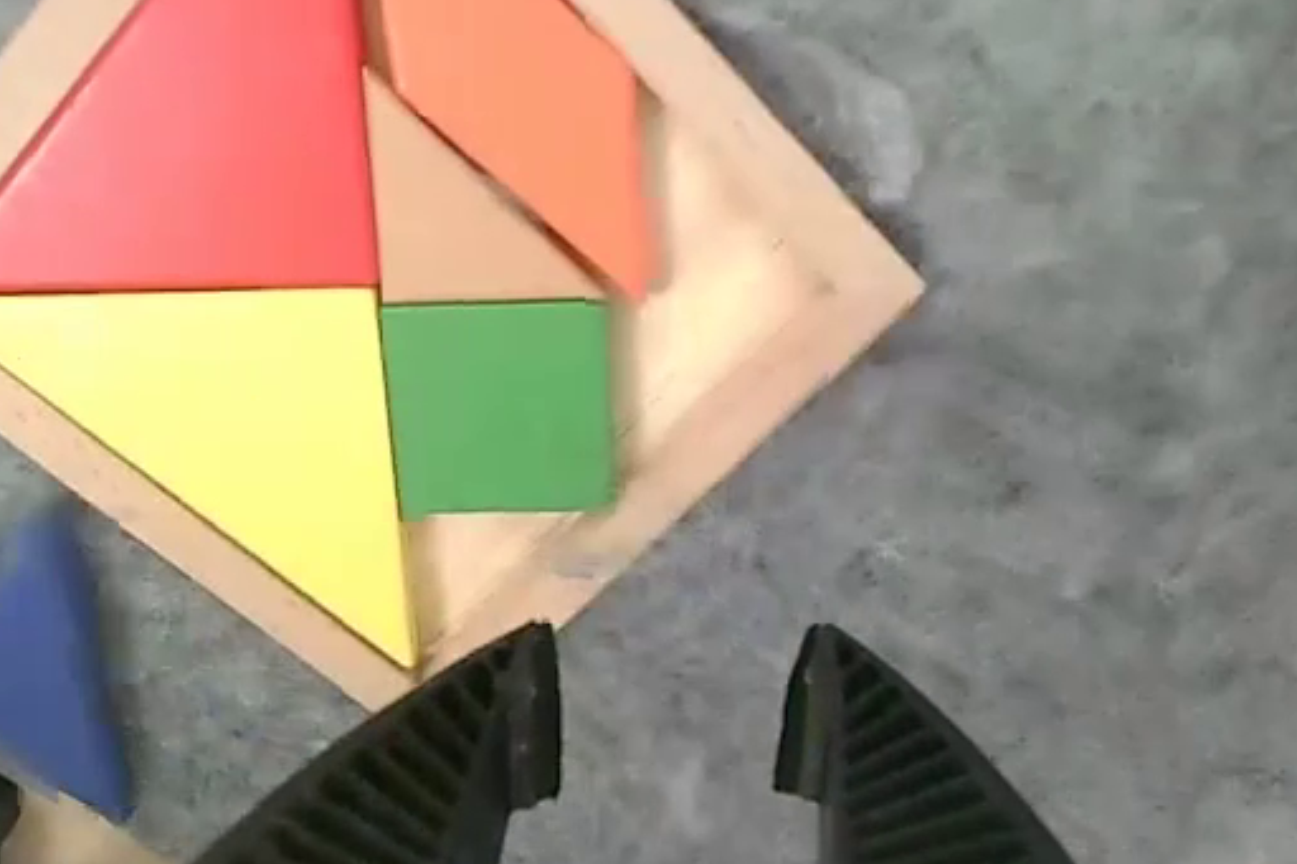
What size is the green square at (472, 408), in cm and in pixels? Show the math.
Physical size ≈ 3.5 cm
Edges: (391, 413), (611, 401)
Size in the image = √((611 − 391)² + (413 − 401)²) = 220 px
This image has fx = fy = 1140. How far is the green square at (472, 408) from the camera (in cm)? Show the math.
Depth = focal length × physical size ÷ size in the image = 1140 × 3.5 ÷ 220 = 18.1 cm
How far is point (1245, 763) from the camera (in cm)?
23.4
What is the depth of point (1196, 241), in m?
0.192
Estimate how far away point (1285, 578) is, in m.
0.217
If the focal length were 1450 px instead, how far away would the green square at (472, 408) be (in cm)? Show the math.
Depth = focal length × physical size ÷ size in the image = 1450 × 3.5 ÷ 220 = 23.1 cm
